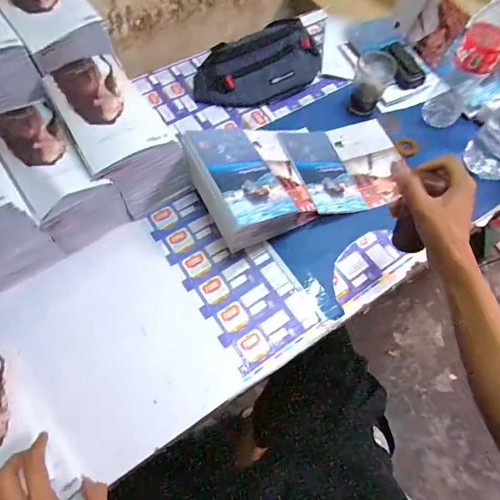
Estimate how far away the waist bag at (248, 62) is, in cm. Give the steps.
Edge pixels: (193, 94), (317, 45)
Actual size ≈ 25.1 cm
Size in pixels = sqrt((317 - 193)^2 + (94 - 45)^2) = 133 px
Focal length ≈ 360 px
Depth = focal length * actual size / size in pixels = 360 * 25.1 / 133 = 67.9 cm
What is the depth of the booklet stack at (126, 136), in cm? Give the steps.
Edge pixels: (74, 62), (162, 206)
Actual size ≈ 25.4 cm
Size in pixels = sqrt((162 - 74)^2 + (206 - 62)^2) = 169 px
Depth = focal length * actual size / size in pixels = 360 * 25.4 / 169 = 54.1 cm
